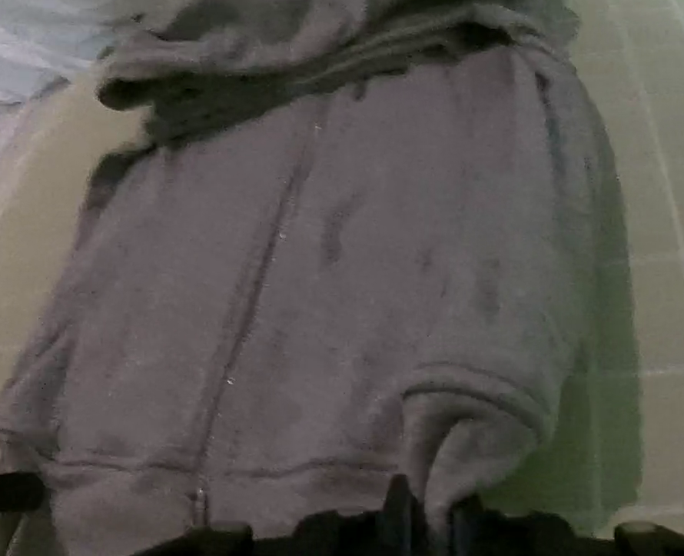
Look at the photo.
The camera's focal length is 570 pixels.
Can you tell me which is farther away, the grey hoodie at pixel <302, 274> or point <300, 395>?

The grey hoodie at pixel <302, 274>

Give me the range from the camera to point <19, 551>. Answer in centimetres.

About 24.1 cm

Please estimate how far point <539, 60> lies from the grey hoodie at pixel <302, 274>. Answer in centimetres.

About 15.3 cm

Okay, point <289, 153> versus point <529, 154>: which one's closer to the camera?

Point <529, 154>

